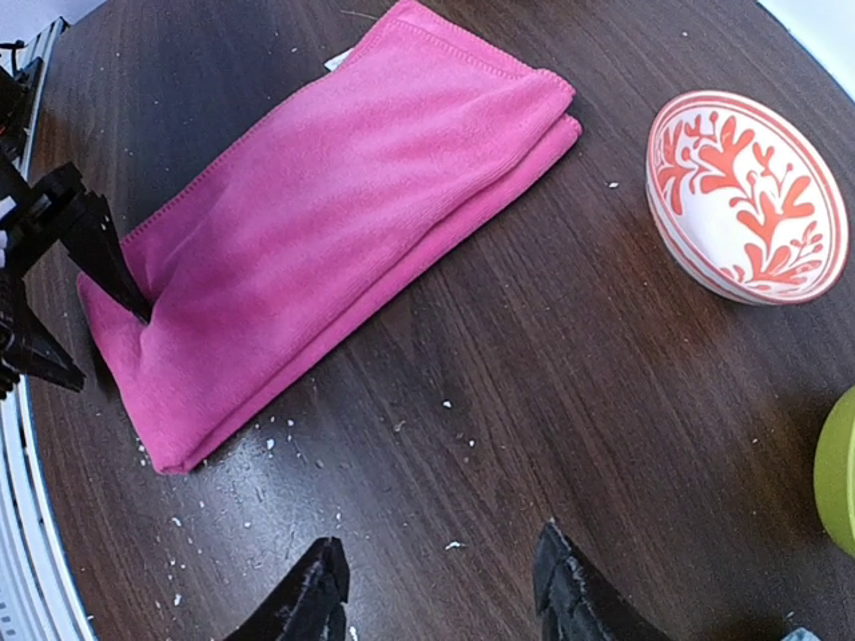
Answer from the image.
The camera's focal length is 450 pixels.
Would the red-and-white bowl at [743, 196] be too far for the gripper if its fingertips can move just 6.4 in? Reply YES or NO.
YES
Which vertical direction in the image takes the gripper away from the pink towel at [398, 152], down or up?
down
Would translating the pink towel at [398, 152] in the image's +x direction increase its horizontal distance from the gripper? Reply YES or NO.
NO
